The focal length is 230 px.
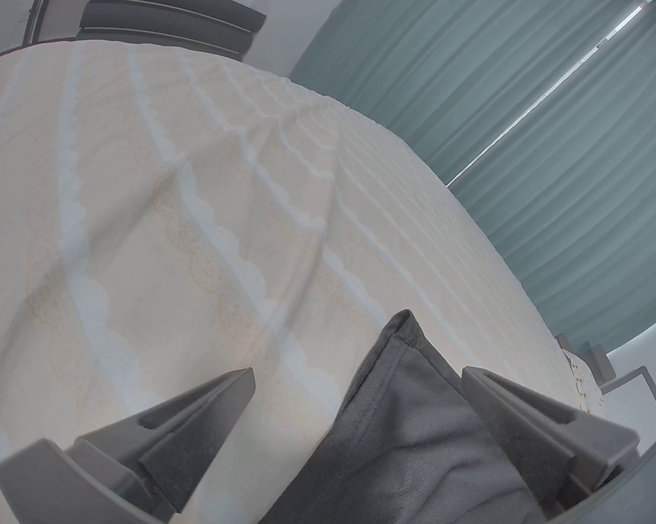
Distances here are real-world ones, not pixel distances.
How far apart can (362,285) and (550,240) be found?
1494mm

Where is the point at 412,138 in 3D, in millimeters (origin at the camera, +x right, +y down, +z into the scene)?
(525, -795, 1263)

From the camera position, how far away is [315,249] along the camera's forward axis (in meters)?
0.17

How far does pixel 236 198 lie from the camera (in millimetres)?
157

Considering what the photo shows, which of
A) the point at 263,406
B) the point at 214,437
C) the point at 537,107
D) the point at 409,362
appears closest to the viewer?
the point at 214,437

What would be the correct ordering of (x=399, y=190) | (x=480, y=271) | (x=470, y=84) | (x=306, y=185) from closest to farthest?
1. (x=306, y=185)
2. (x=399, y=190)
3. (x=480, y=271)
4. (x=470, y=84)

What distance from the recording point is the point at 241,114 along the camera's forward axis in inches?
9.22

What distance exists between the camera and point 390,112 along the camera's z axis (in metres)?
1.30

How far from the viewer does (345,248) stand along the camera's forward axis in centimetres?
19.7

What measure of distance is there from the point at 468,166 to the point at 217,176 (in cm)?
142.3

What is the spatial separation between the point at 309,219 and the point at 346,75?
184.5 cm

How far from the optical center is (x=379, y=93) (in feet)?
4.30

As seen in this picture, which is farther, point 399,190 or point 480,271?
point 480,271

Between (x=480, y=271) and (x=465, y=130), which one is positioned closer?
(x=480, y=271)

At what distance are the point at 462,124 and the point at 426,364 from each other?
1.47 metres

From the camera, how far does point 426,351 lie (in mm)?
162

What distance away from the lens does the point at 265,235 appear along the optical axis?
15.3 cm

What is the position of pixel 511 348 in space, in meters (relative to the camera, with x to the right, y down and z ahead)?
(0.326, 0.159, 0.310)

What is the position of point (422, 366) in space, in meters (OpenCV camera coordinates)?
(0.069, 0.079, 0.150)

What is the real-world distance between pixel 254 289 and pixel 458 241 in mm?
484

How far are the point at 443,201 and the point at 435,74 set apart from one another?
1.09 meters

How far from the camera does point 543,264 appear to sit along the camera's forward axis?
1001 mm

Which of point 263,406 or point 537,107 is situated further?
point 537,107
